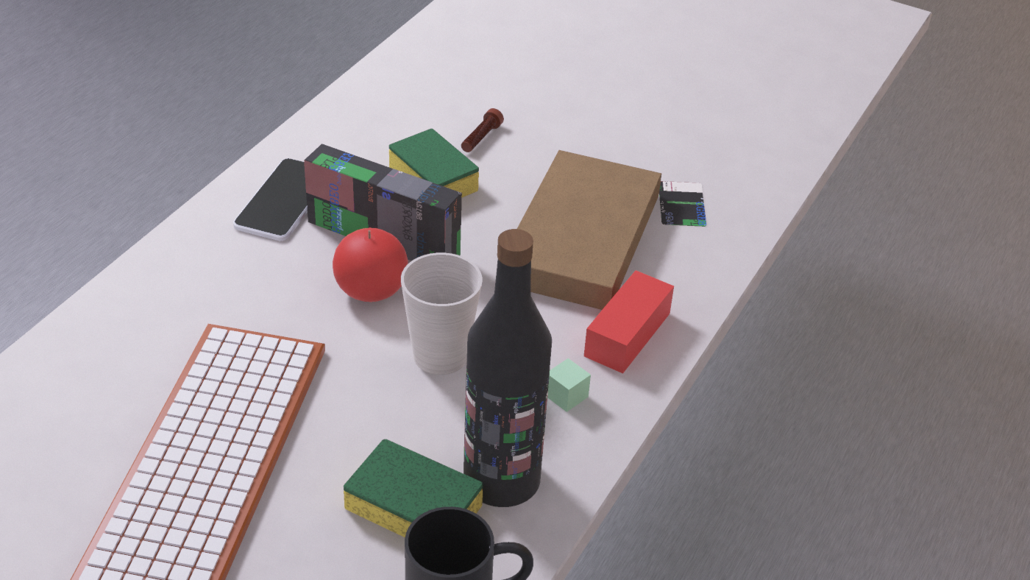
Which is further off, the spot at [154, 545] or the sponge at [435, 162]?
The sponge at [435, 162]
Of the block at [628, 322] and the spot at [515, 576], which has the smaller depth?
The spot at [515, 576]
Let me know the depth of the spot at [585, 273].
1.58 m
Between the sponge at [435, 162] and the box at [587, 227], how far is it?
0.21 m
